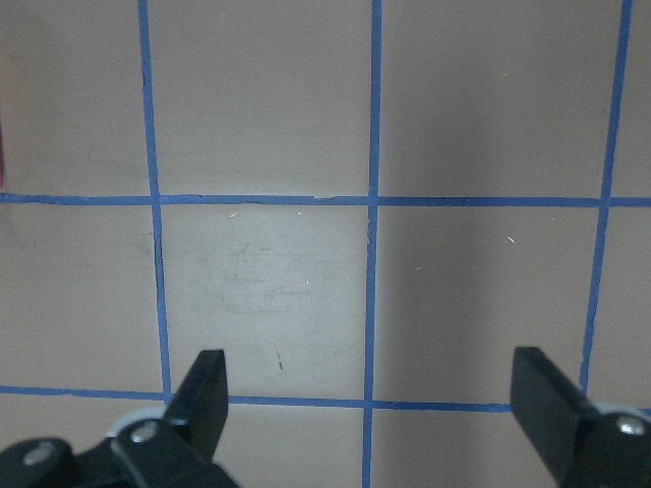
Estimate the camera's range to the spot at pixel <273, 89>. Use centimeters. ~49.4 cm
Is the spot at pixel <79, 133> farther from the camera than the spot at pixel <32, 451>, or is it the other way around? the spot at pixel <79, 133>
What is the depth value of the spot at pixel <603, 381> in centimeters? ~53.1 cm
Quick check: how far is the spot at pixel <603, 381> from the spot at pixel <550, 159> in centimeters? ~25.8 cm
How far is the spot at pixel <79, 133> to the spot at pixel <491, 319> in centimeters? ~49.5 cm
